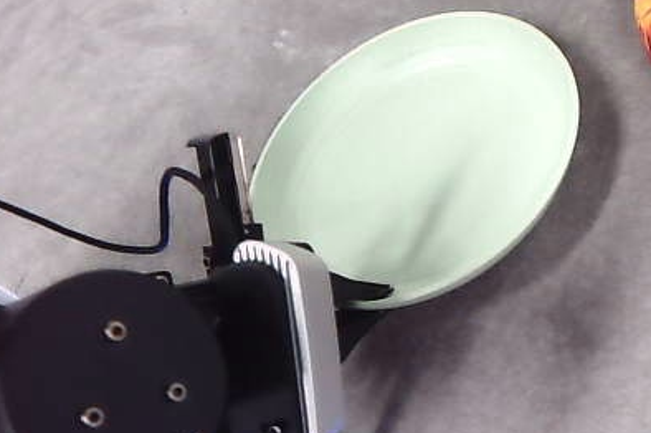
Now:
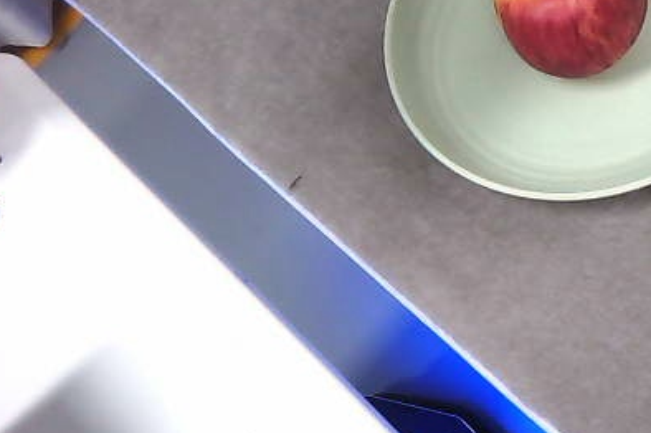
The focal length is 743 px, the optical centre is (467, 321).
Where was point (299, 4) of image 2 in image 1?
[189, 244]
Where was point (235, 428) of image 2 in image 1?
out of view
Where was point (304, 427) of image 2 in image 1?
out of view
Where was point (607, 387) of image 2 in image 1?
out of view
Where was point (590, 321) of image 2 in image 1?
out of view
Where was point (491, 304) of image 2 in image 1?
out of view
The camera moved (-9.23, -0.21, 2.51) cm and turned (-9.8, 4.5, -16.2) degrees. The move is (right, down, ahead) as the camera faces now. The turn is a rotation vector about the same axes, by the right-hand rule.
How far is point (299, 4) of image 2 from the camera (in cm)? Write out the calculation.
In image 1: (189, 244)
Lens distortion: small
Without the rotation = (189, 244) rotated by (9.8, -4.5, 16.2) degrees = (161, 18)
Shift in x = 161 - 299 = -138 px
Pixels from centre = 161 - 467 = -306 px
Depth = (focal length * move right - pixels from centre * move ahead) / shift = (743 * (-9.23) - (-306) * 2.51) / (-138) = (-6857.89 - (-768.06)) / (-138) = -6089.83 / (-138) = 44.1 cm
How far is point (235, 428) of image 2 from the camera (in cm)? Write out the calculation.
In image 1: out of view, so can't triangulate
Depth: about 37.6 cm
